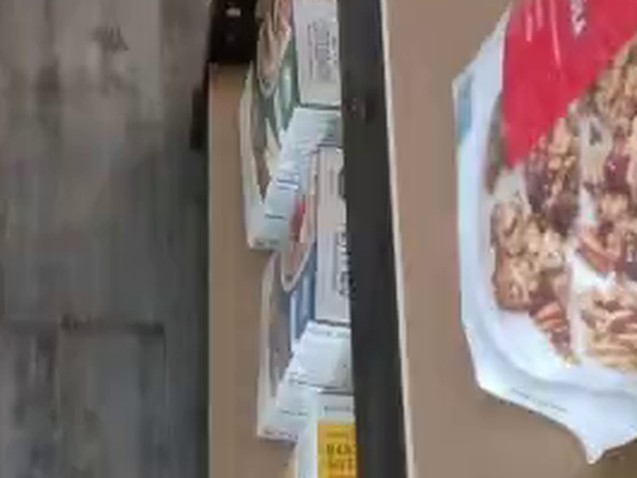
Prompt: Taking the spot at x=477, y=423 as the reference, how far behind it is the spot at x=78, y=70 in depth (cm)?
Response: 90.1

Prompt: Taking the spot at x=260, y=407 as the reference, how far behind it is the spot at x=51, y=44 in depth (cm)?
Response: 23.9

Prompt: Taking the spot at x=479, y=147 as the reference, how far behind it is the spot at x=219, y=306 in depth (cm)?
Response: 72.3

Prompt: How far is the spot at x=479, y=147 away from the spot at x=219, y=306 (cm)?
Response: 73.5

Prompt: Less than 50 cm between the lens and the spot at x=277, y=354? Return a boolean.
Response: False

Prompt: What's the as-the-crow-flies distance from the spot at x=78, y=70 to the spot at x=477, y=423 (cm)?
Response: 95.4

